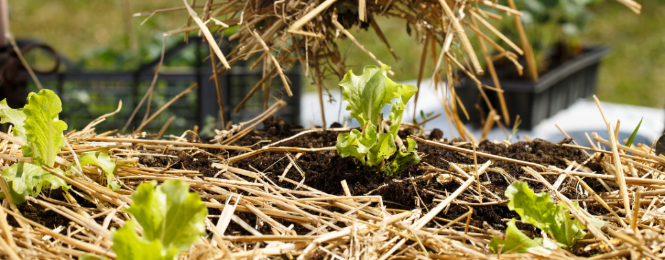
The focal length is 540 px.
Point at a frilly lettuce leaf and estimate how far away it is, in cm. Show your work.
Position in the image: (370, 119)
Edge pixels: (369, 65), (381, 172)
Span in the image = sqrt((381 - 369)**2 + (172 - 65)**2) = 108 px
Actual span ~ 9.4 cm
Distance from the camera = focal length * actual span / span in the image = 540 * 9.4 / 108 = 47.0 cm
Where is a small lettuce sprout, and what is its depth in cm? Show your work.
Position in the image: (541, 220)
Edge pixels: (514, 219), (599, 228)
Span in the image = sqrt((599 - 514)**2 + (228 - 219)**2) = 85 px
Actual span ~ 6.5 cm
Distance from the camera = focal length * actual span / span in the image = 540 * 6.5 / 85 = 41.3 cm
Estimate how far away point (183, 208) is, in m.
0.36
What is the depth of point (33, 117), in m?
0.43
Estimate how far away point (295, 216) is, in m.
0.42
